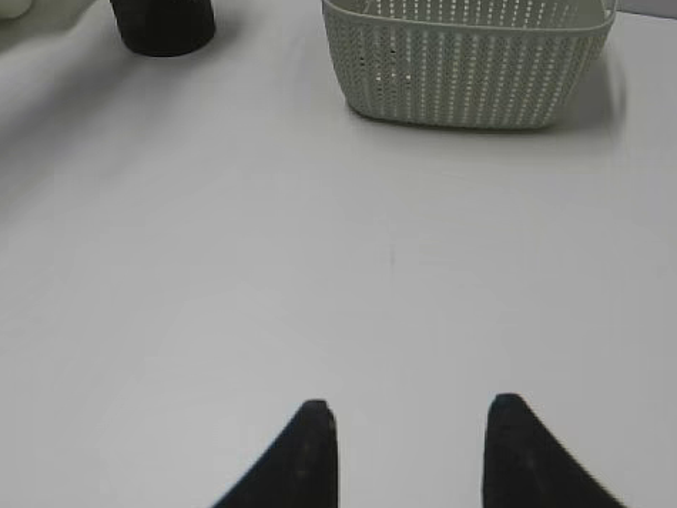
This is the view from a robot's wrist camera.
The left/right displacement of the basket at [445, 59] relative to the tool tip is 1.1 in to the right.
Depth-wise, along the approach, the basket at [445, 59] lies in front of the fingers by 16.1 in.
